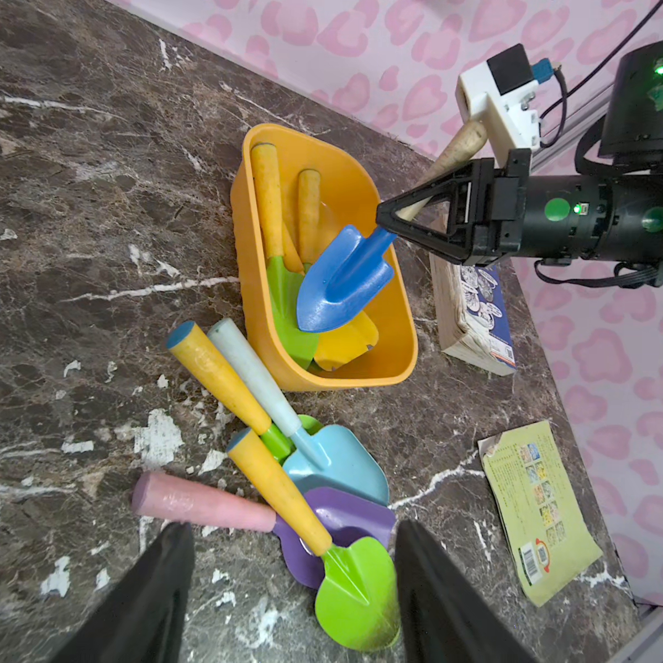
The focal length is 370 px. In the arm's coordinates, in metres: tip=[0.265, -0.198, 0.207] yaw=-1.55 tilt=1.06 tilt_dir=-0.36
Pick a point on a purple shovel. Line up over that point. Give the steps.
Purple shovel: at (171, 498)
Where the gripper would land: (127, 537)
Offset right in the picture: about 0.016 m
Offset up in the picture: about 0.022 m
Picture right, in the arm's axes = (cos(yaw), sin(yaw)) = (cos(-1.55), sin(-1.55)) = (0.021, -1.000)
Picture up, in the arm's axes = (-sin(yaw), cos(yaw)) = (1.000, 0.021)
Move = offset right * picture right + offset up * picture up = 0.016 * (0.021, -1.000) + 0.022 * (1.000, 0.021) = (0.022, -0.016) m
New position = tip + move = (0.265, -0.198) + (0.022, -0.016) = (0.287, -0.214) m
Length of the move = sqrt(0.022^2 + (-0.016)^2) = 0.027 m
Lined up to begin with (within 0.02 m)? 0.027 >= 0.02, so no
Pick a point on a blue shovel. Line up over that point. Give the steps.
Blue shovel: at (330, 461)
Where the gripper would land: (127, 537)
Offset right in the picture: about 0.144 m
Offset up in the picture: about 0.053 m
Picture right, in the arm's axes = (cos(yaw), sin(yaw)) = (cos(-1.55), sin(-1.55)) = (0.021, -1.000)
Picture up, in the arm's axes = (-sin(yaw), cos(yaw)) = (1.000, 0.021)
Move = offset right * picture right + offset up * picture up = 0.144 * (0.021, -1.000) + 0.053 * (1.000, 0.021) = (0.056, -0.143) m
New position = tip + move = (0.265, -0.198) + (0.056, -0.143) = (0.321, -0.341) m
Length of the move = sqrt(0.056^2 + (-0.143)^2) = 0.154 m
Lined up to begin with (within 0.02 m)? 0.154 >= 0.02, so no
